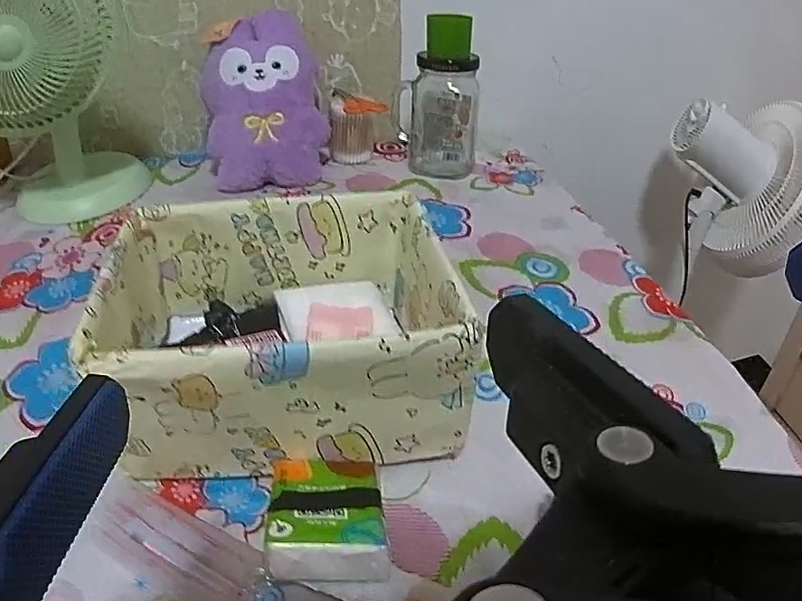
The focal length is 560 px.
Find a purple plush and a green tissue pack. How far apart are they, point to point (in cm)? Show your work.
Purple plush: at (264, 110), depth ~ 58.9 cm
Green tissue pack: at (323, 521), depth ~ 21.5 cm
Offset in the image plane ~ 26.3 cm
Depth offset = 58.9 - 21.5 = 37.4 cm
Distance = sqrt(offset in the image plane**2 + depth offset**2) = sqrt(26.3**2 + 37.4**2) = 45.7 cm
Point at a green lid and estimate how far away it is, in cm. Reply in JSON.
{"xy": [448, 36], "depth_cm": 57.1}
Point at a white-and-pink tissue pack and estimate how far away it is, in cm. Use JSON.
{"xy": [336, 314], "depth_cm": 33.9}
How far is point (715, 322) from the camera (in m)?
1.073
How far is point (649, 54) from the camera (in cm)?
75.2
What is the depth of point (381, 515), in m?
0.222
